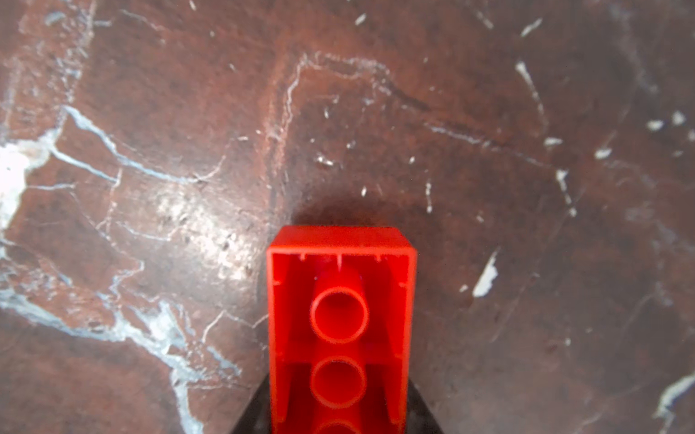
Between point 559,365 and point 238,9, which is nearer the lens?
point 238,9
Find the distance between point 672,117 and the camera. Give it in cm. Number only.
8.6
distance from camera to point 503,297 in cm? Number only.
9.5
